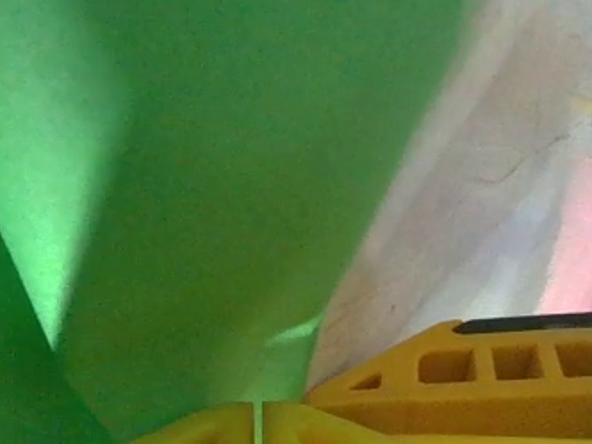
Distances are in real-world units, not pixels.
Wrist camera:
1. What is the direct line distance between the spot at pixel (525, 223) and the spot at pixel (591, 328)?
The straight-line distance between the spot at pixel (525, 223) and the spot at pixel (591, 328) is 58 millimetres.
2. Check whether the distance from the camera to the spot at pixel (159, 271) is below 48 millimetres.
No.
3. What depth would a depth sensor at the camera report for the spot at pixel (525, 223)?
The z-distance from the camera to the spot at pixel (525, 223) is 185 millimetres.
